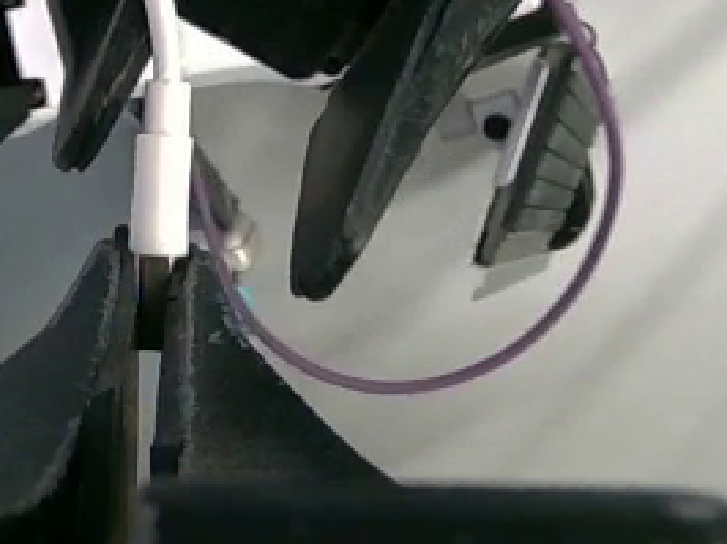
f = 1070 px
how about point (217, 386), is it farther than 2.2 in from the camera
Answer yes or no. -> Yes
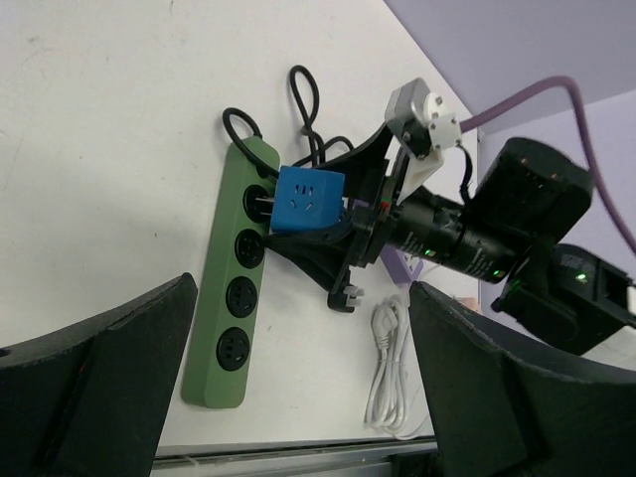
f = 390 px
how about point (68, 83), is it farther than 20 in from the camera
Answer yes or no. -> No
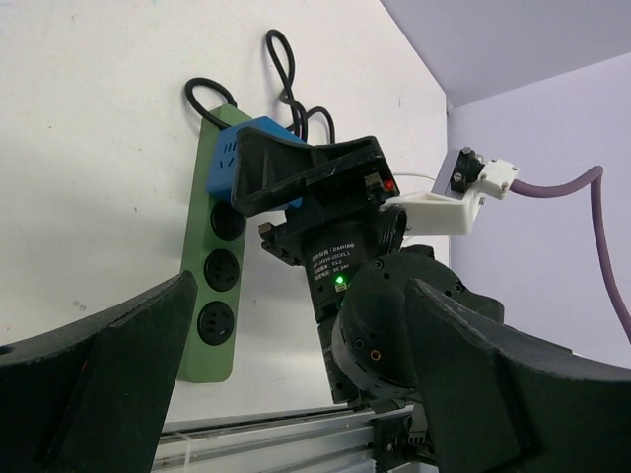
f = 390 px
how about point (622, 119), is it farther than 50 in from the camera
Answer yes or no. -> No
